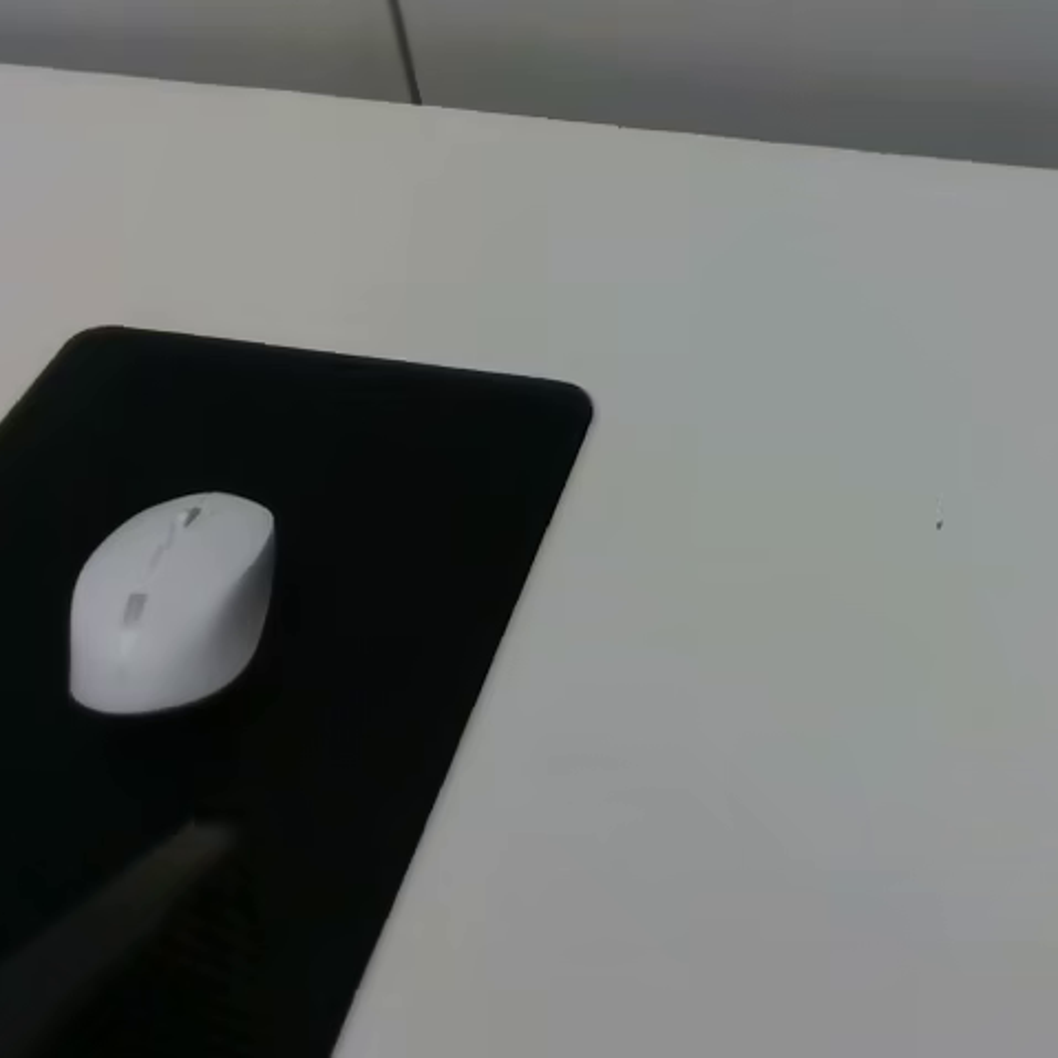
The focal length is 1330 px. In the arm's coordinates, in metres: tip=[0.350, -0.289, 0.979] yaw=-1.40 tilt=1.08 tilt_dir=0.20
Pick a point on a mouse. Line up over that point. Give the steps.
Mouse: pixel (171, 604)
Spot straight below the gripper: below the picture
Error right in the picture ≈ -0.188 m
Error up in the picture ≈ 0.214 m
Picture right, in the arm's axes = (cos(yaw), sin(yaw)) = (cos(-1.40), sin(-1.40)) = (0.170, -0.985)
Picture up, in the arm's axes = (-sin(yaw), cos(yaw)) = (0.985, 0.170)
Move = error right * picture right + error up * picture up = -0.188 * (0.170, -0.985) + 0.214 * (0.985, 0.170) = (0.179, 0.222) m
Target = tip + move = (0.350, -0.289) + (0.179, 0.222) = (0.529, -0.067) m
Length of the move = sqrt(0.179^2 + 0.222^2) = 0.285 m
Lined up before moving (within 0.02 m)? 0.285 >= 0.02, so no
